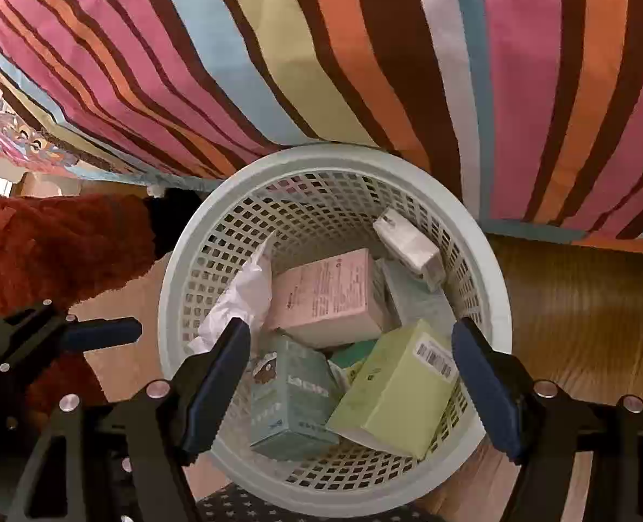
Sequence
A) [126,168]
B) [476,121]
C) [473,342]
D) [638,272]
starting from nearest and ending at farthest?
[473,342]
[476,121]
[638,272]
[126,168]

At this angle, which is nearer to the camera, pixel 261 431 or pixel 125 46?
pixel 125 46

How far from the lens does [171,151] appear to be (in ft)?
0.926

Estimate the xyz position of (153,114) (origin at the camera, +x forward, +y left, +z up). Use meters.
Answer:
(0.211, 0.129, 0.107)

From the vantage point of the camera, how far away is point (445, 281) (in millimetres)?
243

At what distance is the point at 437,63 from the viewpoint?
0.348ft

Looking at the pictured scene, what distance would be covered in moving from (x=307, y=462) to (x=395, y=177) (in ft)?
0.702

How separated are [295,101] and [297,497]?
242 millimetres

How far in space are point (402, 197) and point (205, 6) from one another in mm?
158

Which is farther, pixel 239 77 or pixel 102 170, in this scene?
pixel 102 170

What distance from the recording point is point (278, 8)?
0.104 metres

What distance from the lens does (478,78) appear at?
10.6cm

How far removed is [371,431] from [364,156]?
0.163 metres

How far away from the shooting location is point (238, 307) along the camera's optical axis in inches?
8.95

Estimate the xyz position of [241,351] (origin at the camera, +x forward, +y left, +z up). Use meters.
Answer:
(0.109, 0.027, -0.031)

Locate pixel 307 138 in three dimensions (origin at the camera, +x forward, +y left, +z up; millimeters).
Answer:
(196, 10, 75)

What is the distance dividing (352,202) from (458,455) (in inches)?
7.37

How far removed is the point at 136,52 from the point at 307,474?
300mm

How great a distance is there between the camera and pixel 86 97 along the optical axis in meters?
0.206

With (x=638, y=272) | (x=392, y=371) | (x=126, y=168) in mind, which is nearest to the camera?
(x=392, y=371)

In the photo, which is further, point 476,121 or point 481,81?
point 476,121

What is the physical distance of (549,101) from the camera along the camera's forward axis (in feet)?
0.333

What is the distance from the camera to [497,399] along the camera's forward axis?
7.5 centimetres
